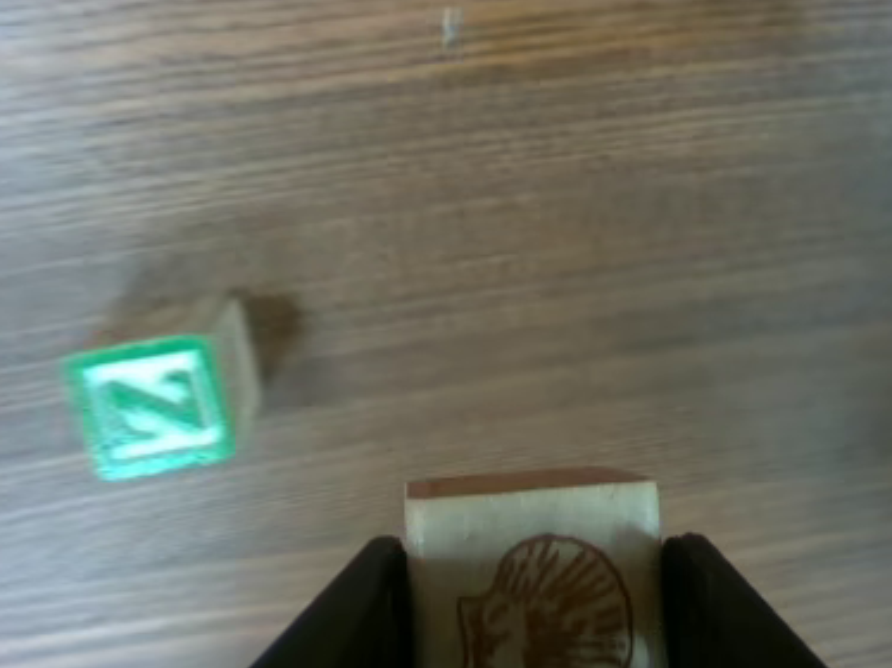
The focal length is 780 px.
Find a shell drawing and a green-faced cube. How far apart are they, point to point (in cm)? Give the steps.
Shell drawing: pixel (548, 626), depth ≈ 8.8 cm
Green-faced cube: pixel (167, 386), depth ≈ 16.1 cm
Gap in the image plane ≈ 8.1 cm
Depth gap = 16.1 - 8.8 = 7.3 cm
Total distance = √(gap in the image plane² + depth gap²) = √(8.1² + 7.3²) = 10.9 cm
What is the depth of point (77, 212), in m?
0.175
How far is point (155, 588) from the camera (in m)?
0.210
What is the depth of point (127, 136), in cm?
17.2
